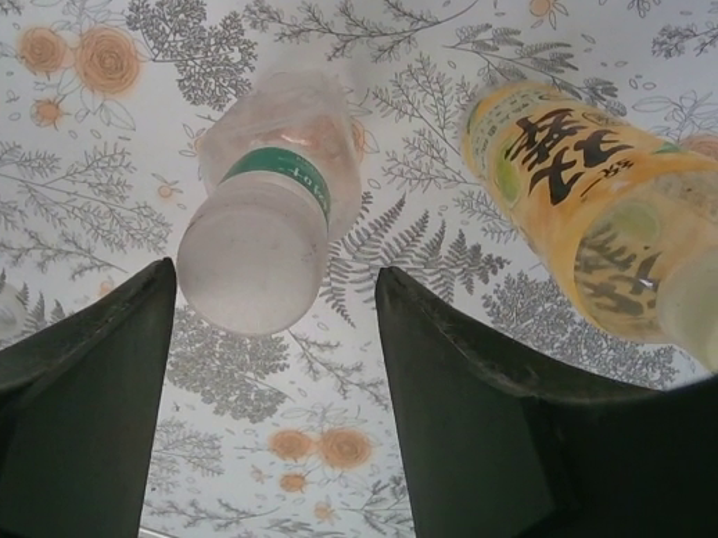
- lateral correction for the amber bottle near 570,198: right
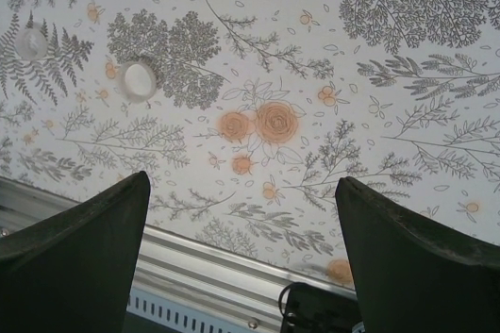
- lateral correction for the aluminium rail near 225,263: left
